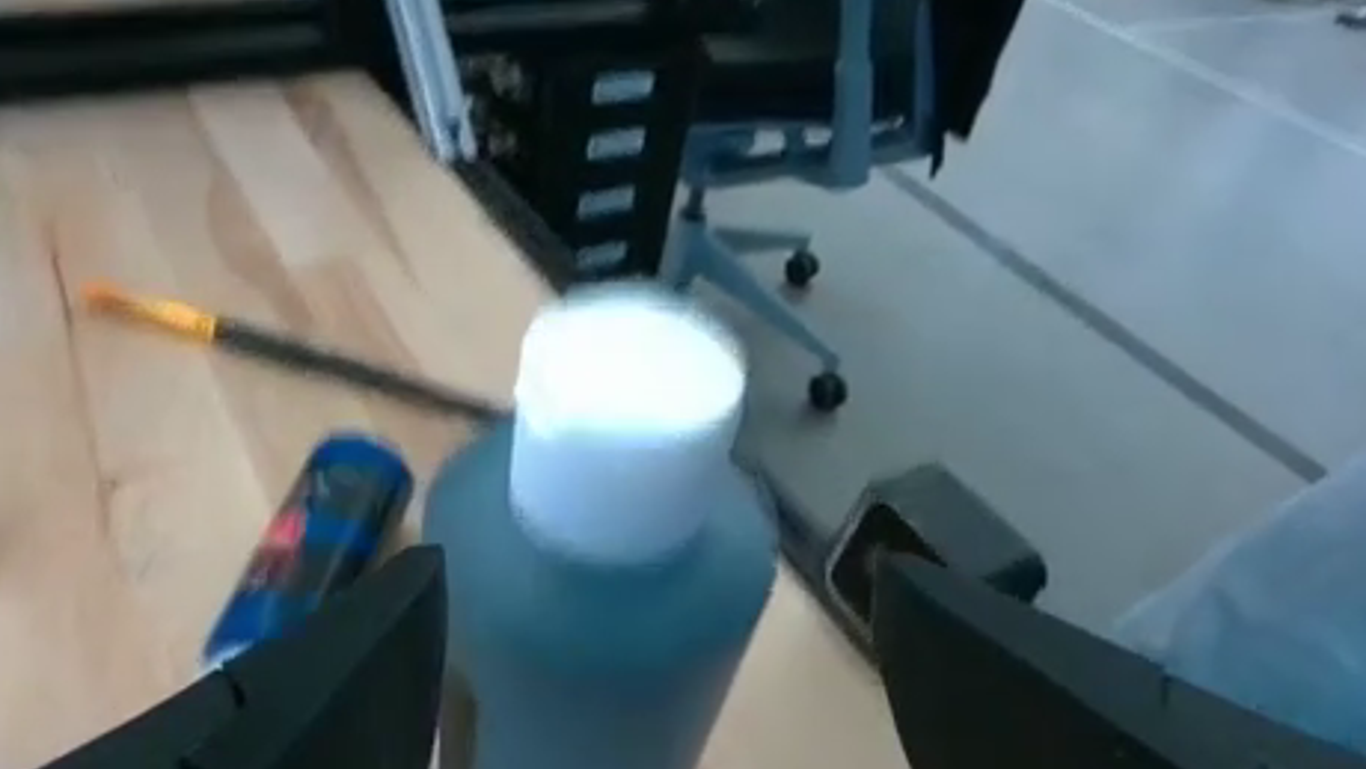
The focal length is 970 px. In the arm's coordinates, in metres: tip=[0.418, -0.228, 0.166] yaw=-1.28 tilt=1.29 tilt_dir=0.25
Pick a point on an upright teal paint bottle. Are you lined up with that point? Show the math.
Upright teal paint bottle: pixel (592, 657)
Spot straight below the gripper: (639, 689)
Offset right in the image ≈ -0.006 m
Offset up in the image ≈ 0.002 m
Image right, in the arm's axes = (cos(yaw), sin(yaw)) = (cos(-1.28), sin(-1.28)) = (0.287, -0.958)
Image up, in the arm's axes = (-sin(yaw), cos(yaw)) = (0.958, 0.287)
Move = offset right · image right + offset up · image up = -0.006 · (0.287, -0.958) + 0.002 · (0.958, 0.287) = (0.000, 0.006) m
Goal = tip + move = (0.418, -0.228) + (0.000, 0.006) = (0.418, -0.222) m
Distance to move = √(0.000² + 0.006²) = 0.006 m
Lined up (within 0.02 m)? 0.006 < 0.02, so yes
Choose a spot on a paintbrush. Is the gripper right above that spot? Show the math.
Paintbrush: pixel (259, 339)
Spot straight below the gripper: (639, 689)
Offset right in the image ≈ -0.112 m
Offset up in the image ≈ 0.222 m
Image right, in the arm's axes = (cos(yaw), sin(yaw)) = (cos(-1.28), sin(-1.28)) = (0.287, -0.958)
Image up, in the arm's axes = (-sin(yaw), cos(yaw)) = (0.958, 0.287)
Move = offset right · image right + offset up · image up = -0.112 · (0.287, -0.958) + 0.222 · (0.958, 0.287) = (0.181, 0.171) m
Goal = tip + move = (0.418, -0.228) + (0.181, 0.171) = (0.599, -0.057) m
Distance to move = √(0.181² + 0.171²) = 0.249 m
Lined up (within 0.02 m)? 0.249 ≥ 0.02, so no
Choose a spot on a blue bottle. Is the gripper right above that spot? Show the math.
Blue bottle: pixel (307, 544)
Spot straight below the gripper: (639, 689)
Offset right in the image ≈ -0.068 m
Offset up in the image ≈ 0.105 m
Image right, in the arm's axes = (cos(yaw), sin(yaw)) = (cos(-1.28), sin(-1.28)) = (0.287, -0.958)
Image up, in the arm's axes = (-sin(yaw), cos(yaw)) = (0.958, 0.287)
Move = offset right · image right + offset up · image up = -0.068 · (0.287, -0.958) + 0.105 · (0.958, 0.287) = (0.081, 0.095) m
Goal = tip + move = (0.418, -0.228) + (0.081, 0.095) = (0.499, -0.133) m
Distance to move = √(0.081² + 0.095²) = 0.125 m
Lined up (within 0.02 m)? 0.125 ≥ 0.02, so no
